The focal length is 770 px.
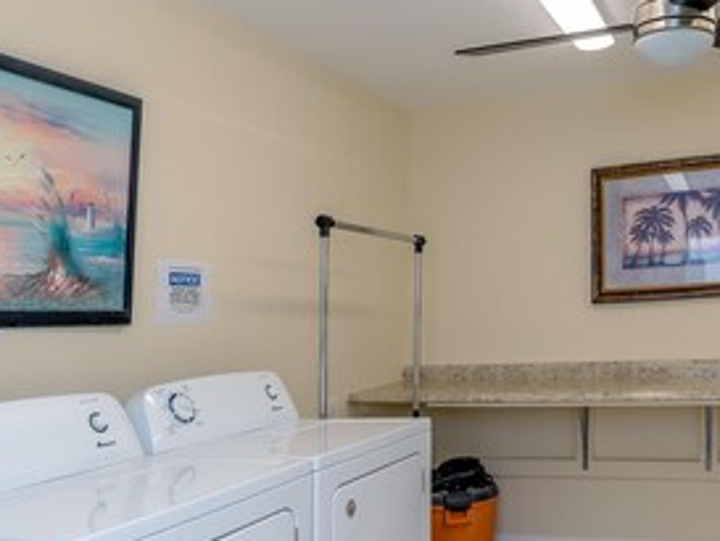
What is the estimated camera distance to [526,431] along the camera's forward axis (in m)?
4.07

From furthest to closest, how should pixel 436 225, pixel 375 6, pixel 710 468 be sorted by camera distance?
1. pixel 436 225
2. pixel 710 468
3. pixel 375 6

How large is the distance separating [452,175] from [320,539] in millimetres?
2685

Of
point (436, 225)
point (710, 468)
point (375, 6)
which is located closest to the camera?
point (375, 6)

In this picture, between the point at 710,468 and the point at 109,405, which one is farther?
the point at 710,468

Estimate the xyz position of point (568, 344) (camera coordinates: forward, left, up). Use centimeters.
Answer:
(399, -112, -40)

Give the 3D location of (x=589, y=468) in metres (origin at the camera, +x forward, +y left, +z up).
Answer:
(3.91, -1.21, -1.05)

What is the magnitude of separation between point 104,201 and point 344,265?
1.44 m

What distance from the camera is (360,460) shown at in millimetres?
2254

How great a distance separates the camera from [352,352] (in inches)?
152

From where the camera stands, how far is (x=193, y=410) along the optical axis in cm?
247

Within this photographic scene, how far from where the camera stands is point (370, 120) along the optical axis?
412cm

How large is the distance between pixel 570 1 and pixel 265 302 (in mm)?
1661

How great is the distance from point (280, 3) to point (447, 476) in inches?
91.7

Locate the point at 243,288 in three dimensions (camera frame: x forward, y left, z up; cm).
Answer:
(316, 42, -8)

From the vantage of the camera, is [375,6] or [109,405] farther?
[375,6]

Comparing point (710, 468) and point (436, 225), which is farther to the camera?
point (436, 225)

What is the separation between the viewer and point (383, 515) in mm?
2356

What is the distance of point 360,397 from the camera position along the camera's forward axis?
3795 millimetres

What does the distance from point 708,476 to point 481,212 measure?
1.85m

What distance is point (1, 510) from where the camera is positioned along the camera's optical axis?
5.55 feet

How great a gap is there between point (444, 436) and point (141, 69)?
2.49 metres

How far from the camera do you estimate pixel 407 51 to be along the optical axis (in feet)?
11.5
